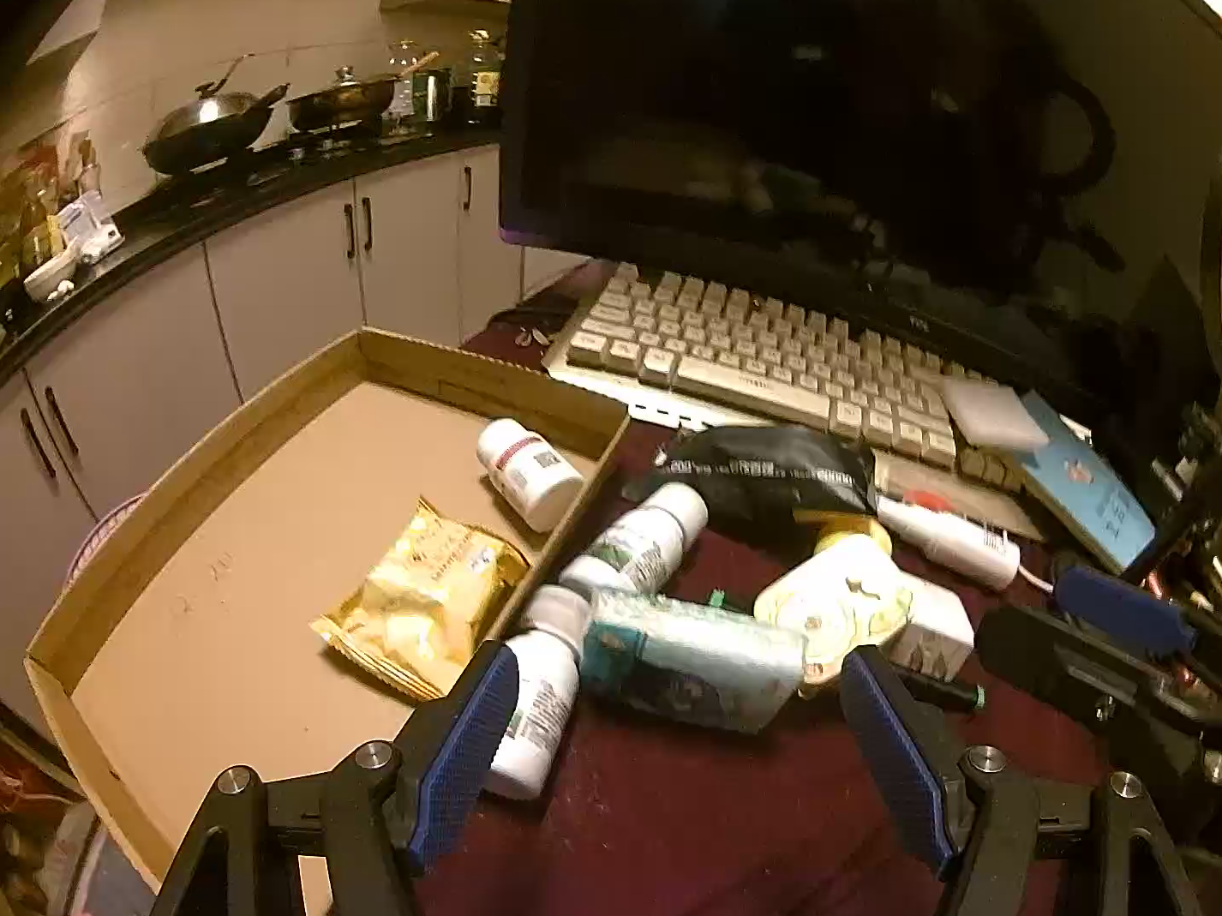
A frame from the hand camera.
- Does the right side of the frame lie nearer to the box near (933, 644) than the left side does?
= yes
- If the box near (933, 644) had to be moved to sit on the centre marker, should it go right or left?
= left
